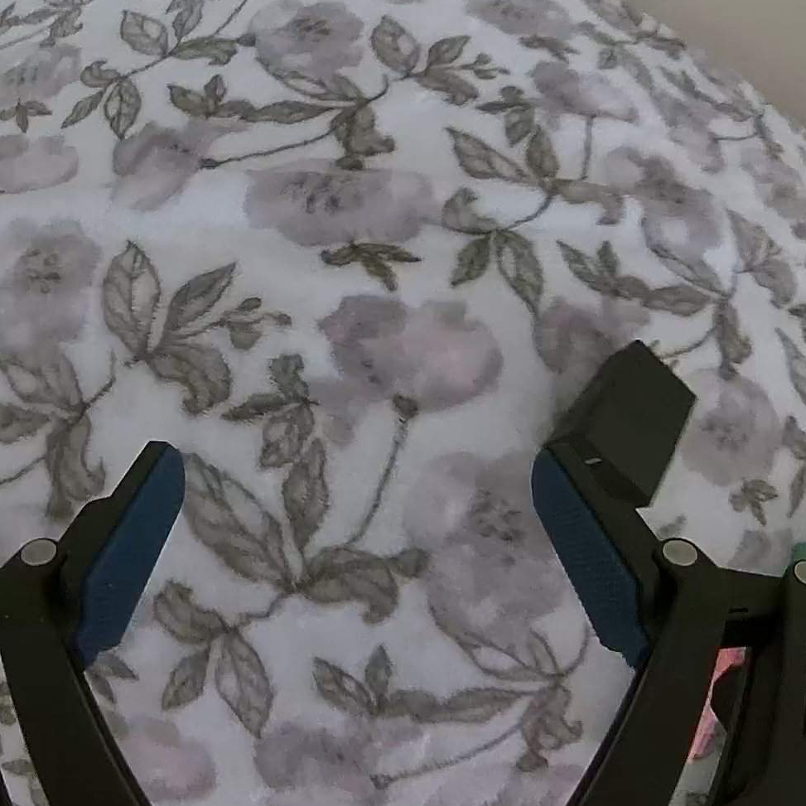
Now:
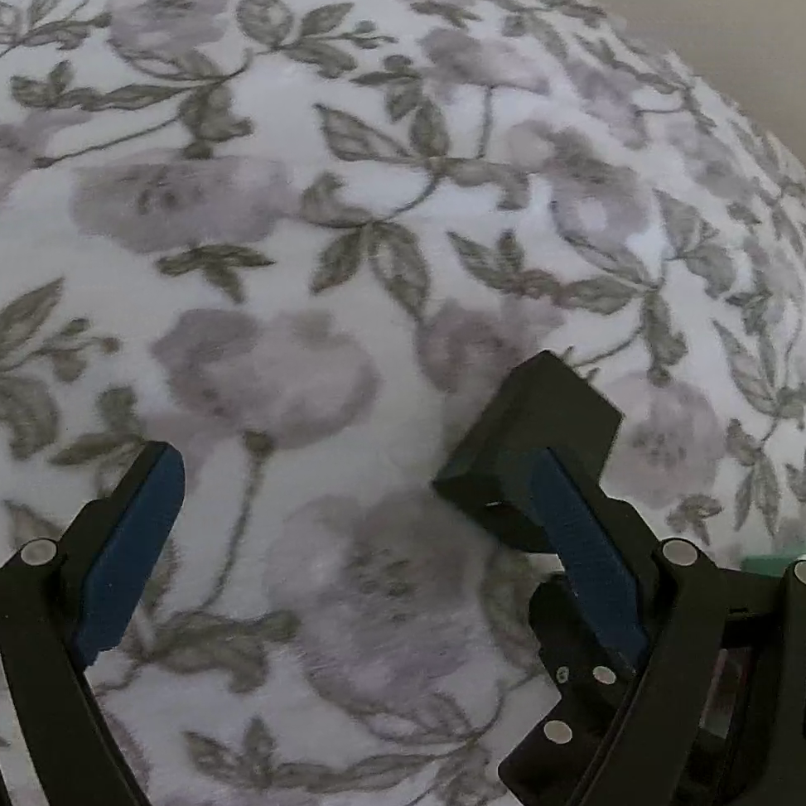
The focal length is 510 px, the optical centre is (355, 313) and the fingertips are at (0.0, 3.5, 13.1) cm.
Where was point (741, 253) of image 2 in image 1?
[803, 269]
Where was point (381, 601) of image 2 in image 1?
[496, 545]
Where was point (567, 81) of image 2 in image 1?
[653, 111]
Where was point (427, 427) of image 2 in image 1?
[540, 399]
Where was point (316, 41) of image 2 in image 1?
[441, 71]
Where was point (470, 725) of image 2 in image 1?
[557, 665]
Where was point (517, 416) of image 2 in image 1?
[606, 398]
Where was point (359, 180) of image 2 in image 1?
[488, 195]
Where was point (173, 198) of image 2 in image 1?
[336, 201]
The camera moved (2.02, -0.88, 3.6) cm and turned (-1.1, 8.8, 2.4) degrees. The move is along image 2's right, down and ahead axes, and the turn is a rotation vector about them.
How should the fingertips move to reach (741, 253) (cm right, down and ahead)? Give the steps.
Match in image 1: (803, 269)
Lens distortion: too large to triangulate
Depth ≈ 20.0 cm
Right of the camera ≈ 19.4 cm
Down from the camera ≈ -3.0 cm
From the fingertips = (right, down, depth) − fingertips = (19.4, -3.0, 20.0) − (0.0, 3.5, 13.1) = (19.4, -6.5, 6.9) cm
If I closed now, would that point be between the fingertips? no
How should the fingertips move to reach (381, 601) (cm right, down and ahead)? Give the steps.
Match in image 1: (496, 545)
Lens distortion: too large to triangulate
Depth ≈ 13.5 cm
Right of the camera ≈ 0.8 cm
Down from the camera ≈ 8.6 cm
From the fingertips = (right, down, depth) − fingertips = (0.8, 8.6, 13.5) − (0.0, 3.5, 13.1) = (0.8, 5.1, 0.4) cm
If I closed now, would that point be between the fingertips? no
